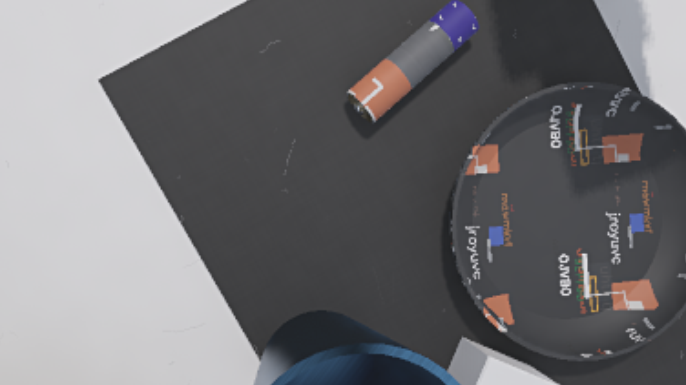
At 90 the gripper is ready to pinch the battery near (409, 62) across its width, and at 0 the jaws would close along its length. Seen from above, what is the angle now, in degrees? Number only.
41
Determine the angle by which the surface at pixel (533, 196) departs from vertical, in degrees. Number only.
90
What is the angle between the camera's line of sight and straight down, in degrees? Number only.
9
